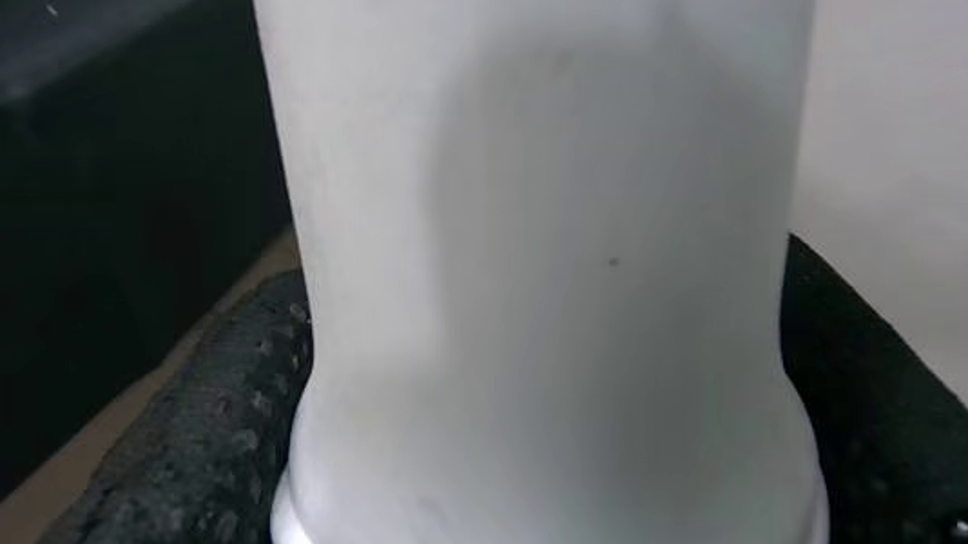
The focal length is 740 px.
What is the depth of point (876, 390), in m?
0.06
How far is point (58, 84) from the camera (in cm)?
17.6
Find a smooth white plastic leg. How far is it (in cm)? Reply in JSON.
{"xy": [533, 0], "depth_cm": 5.3}
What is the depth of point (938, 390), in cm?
6.3
